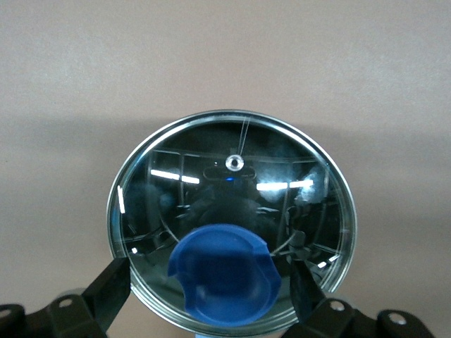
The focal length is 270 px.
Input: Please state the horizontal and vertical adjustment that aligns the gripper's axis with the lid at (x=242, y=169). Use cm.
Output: To center the lid at (x=242, y=169) on the tool axis, the gripper moves 2.0 cm to the right and 6.2 cm up.
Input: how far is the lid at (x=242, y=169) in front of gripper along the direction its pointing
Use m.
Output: Along the tool axis, the lid at (x=242, y=169) sits beyond the tool tip by 0.023 m.
